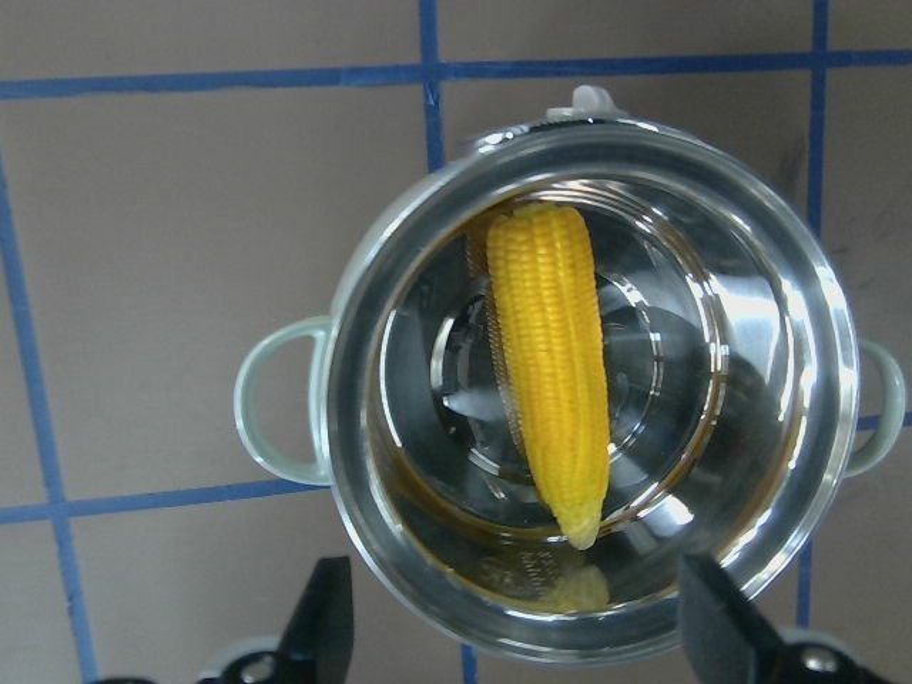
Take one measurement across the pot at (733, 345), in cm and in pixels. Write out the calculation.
True size: about 23.5 cm
Opposite edges: (392, 589), (775, 192)
Size in the image = sqrt((775 - 392)^2 + (589 - 192)^2) = 552 px
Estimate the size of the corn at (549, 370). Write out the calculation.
True size: about 17.7 cm
Opposite edges: (533, 204), (567, 538)
Size in the image = sqrt((567 - 533)^2 + (538 - 204)^2) = 336 px
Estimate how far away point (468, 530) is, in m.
0.350
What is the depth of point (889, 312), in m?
0.441
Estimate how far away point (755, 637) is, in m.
0.114
